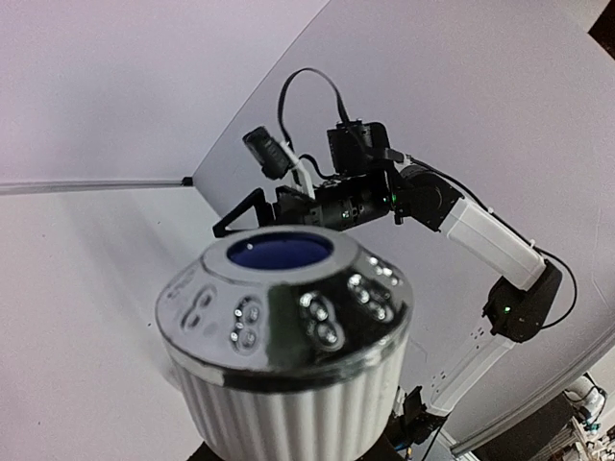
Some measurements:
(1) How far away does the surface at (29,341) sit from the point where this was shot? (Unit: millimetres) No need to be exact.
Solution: 289 mm
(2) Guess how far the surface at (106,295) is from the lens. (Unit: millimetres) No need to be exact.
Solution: 429 mm
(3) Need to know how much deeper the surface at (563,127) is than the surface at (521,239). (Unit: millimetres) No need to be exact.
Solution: 136 mm
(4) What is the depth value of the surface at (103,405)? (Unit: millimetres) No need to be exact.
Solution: 306 mm
